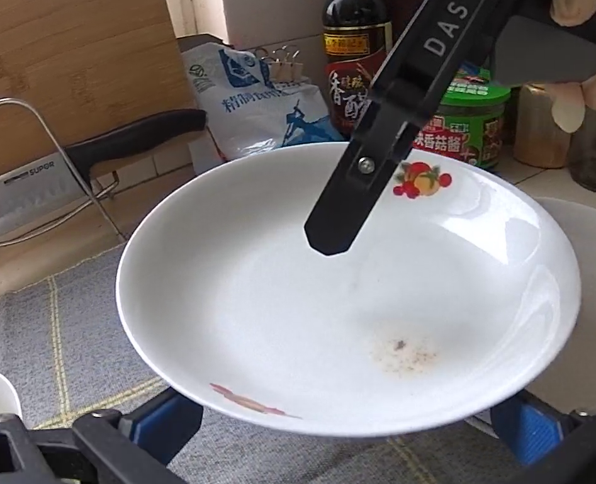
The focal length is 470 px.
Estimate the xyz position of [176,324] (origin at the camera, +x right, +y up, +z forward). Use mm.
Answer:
(-42, -28, 156)

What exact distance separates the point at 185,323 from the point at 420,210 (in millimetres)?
120

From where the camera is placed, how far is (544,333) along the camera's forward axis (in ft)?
0.420

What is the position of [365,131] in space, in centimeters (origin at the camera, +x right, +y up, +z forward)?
(2.0, 3.4, 14.0)

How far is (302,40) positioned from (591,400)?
0.458 meters

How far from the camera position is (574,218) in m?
0.263

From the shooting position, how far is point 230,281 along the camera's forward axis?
0.190 meters

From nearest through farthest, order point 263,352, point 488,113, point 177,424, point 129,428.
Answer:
point 129,428 → point 177,424 → point 263,352 → point 488,113

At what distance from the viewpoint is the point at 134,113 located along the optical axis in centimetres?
38.7

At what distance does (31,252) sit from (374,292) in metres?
0.354

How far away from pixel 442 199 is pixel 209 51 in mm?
297

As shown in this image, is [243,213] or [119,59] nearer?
[243,213]

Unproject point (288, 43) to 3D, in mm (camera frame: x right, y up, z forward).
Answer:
(-14, 222, 492)

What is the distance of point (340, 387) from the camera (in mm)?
147

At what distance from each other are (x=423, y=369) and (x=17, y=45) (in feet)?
1.309

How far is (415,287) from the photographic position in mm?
183

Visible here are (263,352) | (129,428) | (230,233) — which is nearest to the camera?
(129,428)

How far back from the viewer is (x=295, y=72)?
0.439 metres

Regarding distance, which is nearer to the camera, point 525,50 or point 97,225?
point 525,50

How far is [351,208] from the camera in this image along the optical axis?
0.152 m

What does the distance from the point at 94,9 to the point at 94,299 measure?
251mm

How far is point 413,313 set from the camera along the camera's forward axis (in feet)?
0.567

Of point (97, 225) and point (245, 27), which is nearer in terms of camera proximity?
point (97, 225)
